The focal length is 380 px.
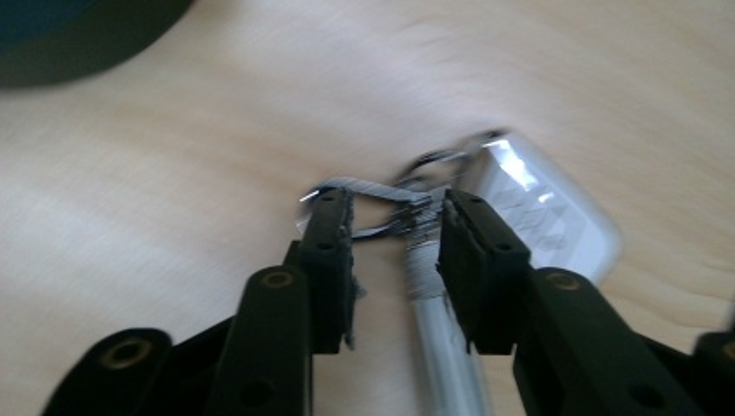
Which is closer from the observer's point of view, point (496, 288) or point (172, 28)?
point (496, 288)

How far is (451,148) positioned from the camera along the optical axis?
0.438 ft

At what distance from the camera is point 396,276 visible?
13.2cm

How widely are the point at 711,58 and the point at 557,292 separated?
0.147 m

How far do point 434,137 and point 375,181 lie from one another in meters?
0.026

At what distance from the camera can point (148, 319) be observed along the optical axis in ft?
0.399

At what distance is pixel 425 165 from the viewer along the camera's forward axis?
0.133 m

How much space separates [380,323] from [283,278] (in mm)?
76

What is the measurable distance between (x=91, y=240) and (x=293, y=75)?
0.083 meters

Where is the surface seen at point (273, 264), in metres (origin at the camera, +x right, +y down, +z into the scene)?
(-0.031, 0.019, 0.127)

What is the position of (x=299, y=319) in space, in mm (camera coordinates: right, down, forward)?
(-11, 18, 60)

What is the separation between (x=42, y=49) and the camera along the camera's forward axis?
0.096 meters

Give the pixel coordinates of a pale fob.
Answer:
(545, 215)

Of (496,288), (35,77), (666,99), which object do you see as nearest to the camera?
(496,288)

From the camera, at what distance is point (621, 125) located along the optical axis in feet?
0.467

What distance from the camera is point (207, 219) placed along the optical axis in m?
0.122

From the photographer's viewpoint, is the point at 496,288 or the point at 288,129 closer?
the point at 496,288

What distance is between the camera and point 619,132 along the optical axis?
14.3cm
